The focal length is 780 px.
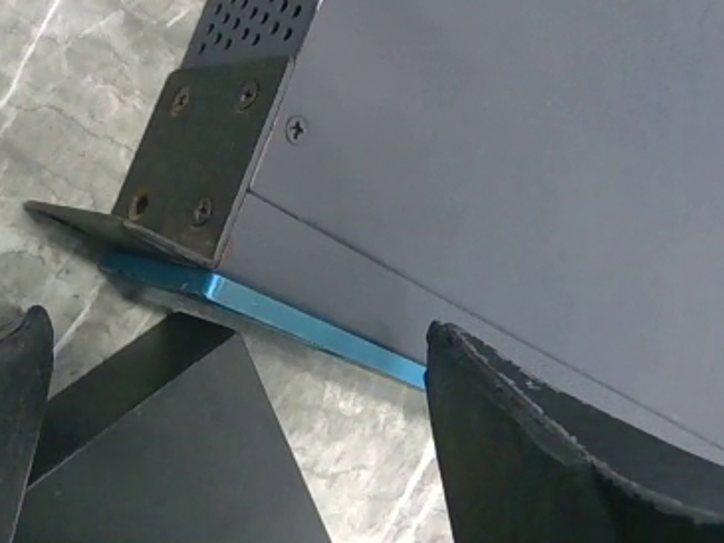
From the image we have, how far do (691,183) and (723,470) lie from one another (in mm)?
186

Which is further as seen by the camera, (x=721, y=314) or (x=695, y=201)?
(x=721, y=314)

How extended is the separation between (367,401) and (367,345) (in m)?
0.069

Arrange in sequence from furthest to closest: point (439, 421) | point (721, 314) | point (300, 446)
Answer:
point (721, 314)
point (300, 446)
point (439, 421)

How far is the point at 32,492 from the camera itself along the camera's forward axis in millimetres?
133

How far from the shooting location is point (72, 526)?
0.140 m

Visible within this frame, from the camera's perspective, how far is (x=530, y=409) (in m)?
0.102

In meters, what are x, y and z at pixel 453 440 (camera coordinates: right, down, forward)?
(0.014, 0.027, 0.129)

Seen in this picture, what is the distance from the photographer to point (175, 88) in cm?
16.4

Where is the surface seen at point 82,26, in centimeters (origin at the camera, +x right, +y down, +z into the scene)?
(-5.8, -5.1, 15.3)

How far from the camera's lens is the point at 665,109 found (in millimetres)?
235

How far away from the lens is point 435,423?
143mm

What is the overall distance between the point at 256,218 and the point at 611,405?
0.141 m

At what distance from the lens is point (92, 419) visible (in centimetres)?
14.7

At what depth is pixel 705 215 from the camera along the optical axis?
0.858ft

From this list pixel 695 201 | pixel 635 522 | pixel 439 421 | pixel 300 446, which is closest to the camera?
pixel 635 522

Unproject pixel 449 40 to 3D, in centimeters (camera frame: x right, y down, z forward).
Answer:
(1.8, -4.9, 16.6)

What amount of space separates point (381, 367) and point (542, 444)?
0.254 feet

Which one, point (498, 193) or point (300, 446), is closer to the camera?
point (498, 193)

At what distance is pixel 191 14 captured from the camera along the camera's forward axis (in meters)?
0.171

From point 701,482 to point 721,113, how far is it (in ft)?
0.695

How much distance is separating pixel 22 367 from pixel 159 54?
77 mm

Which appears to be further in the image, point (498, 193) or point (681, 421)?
point (681, 421)
